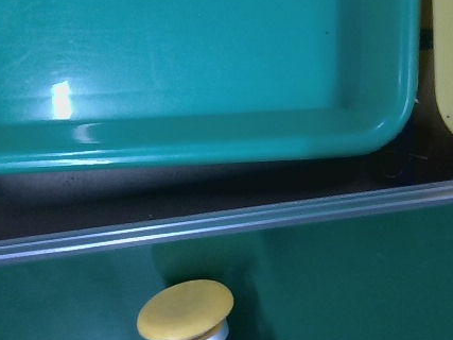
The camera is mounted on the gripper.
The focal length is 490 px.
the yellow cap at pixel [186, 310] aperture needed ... 3.9 cm.
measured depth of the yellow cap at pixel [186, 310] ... 19.3 cm.
